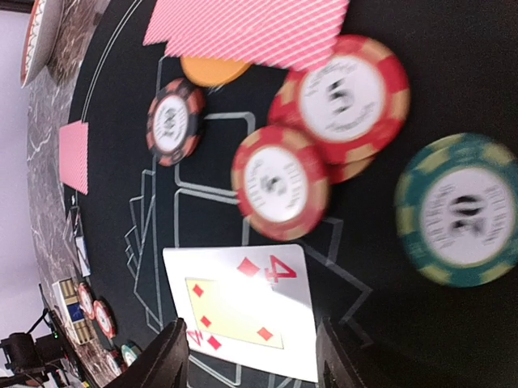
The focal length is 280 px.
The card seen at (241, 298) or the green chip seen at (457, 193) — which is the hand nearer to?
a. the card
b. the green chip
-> a. the card
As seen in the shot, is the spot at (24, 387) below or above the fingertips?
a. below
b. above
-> a. below
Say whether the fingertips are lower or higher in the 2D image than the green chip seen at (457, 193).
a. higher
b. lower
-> b. lower
